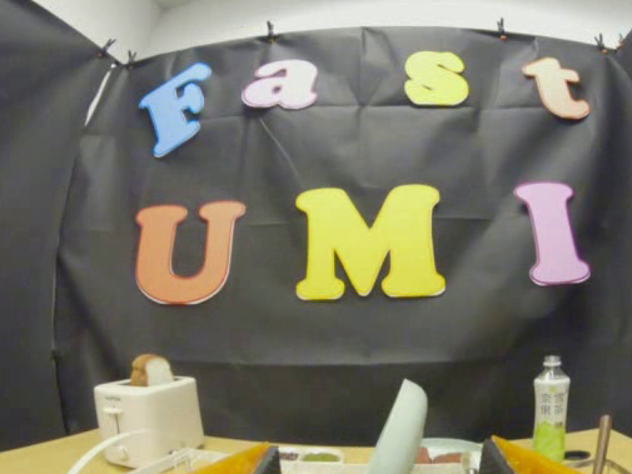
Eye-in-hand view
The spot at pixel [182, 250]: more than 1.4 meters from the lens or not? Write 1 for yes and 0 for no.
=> 0
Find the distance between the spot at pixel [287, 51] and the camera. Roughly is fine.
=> 1.16 meters.
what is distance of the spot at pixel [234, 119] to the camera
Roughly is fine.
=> 1.09 meters.
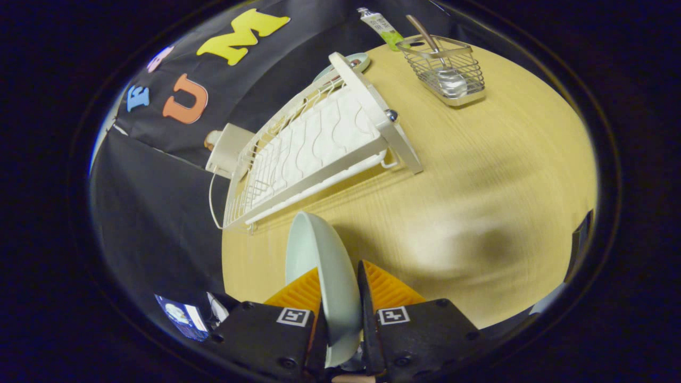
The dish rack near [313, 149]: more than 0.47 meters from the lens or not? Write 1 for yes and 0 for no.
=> 0
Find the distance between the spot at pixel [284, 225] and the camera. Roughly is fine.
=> 0.28 meters.
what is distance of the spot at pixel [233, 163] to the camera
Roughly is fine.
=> 0.48 meters.
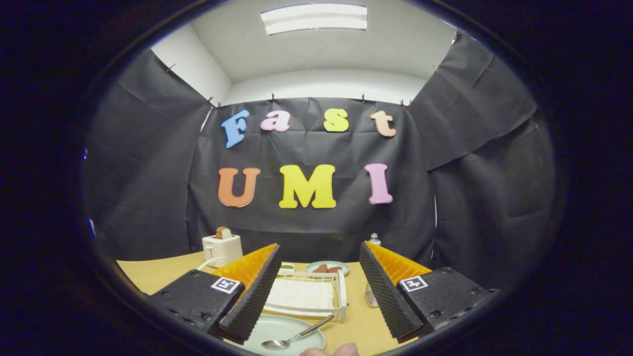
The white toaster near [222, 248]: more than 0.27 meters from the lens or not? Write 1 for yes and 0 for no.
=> 1
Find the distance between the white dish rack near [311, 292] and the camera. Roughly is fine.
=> 0.38 meters.
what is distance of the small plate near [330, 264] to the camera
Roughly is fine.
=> 0.69 meters.
